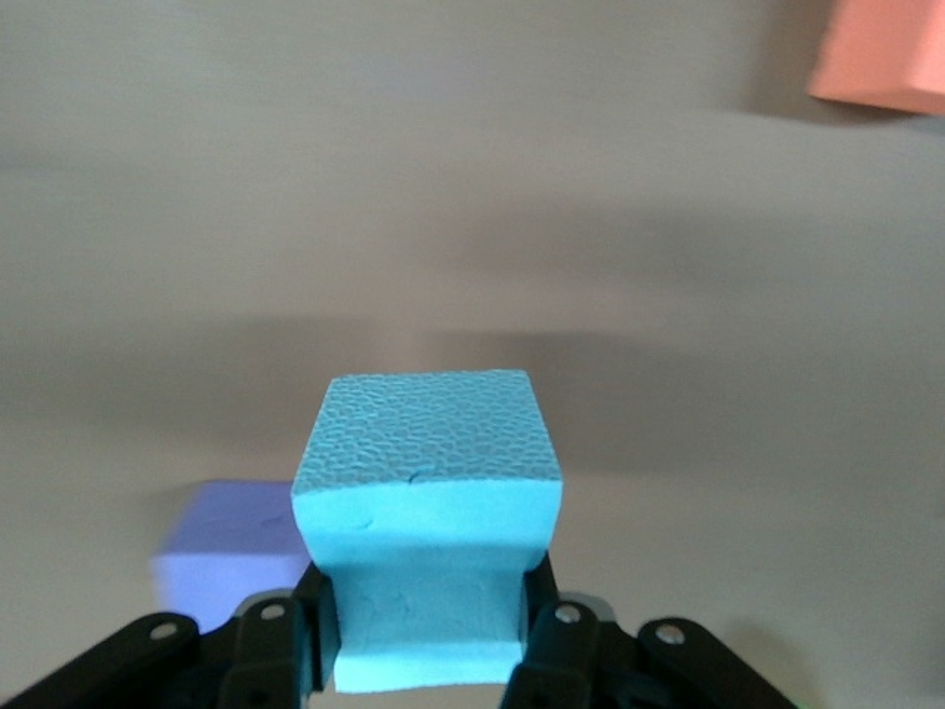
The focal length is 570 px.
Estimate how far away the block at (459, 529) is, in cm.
12.7
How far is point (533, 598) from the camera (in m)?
0.124
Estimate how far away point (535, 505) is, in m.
0.126
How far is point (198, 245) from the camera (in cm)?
26.3
